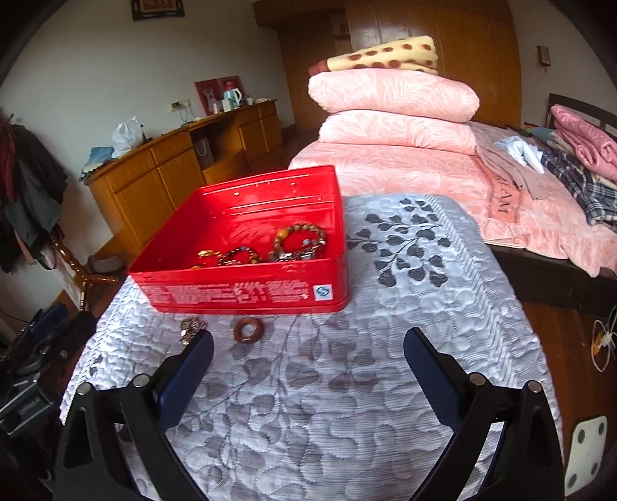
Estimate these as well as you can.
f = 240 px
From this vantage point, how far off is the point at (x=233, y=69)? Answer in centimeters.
215.8 centimeters.
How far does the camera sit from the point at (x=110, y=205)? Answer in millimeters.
1137 millimeters.
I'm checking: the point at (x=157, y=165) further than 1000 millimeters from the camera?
Yes.
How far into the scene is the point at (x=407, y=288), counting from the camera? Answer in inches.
9.2 inches.
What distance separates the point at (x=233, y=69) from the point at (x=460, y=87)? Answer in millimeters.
2859 millimeters.
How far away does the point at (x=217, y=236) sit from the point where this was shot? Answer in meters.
0.373 meters.
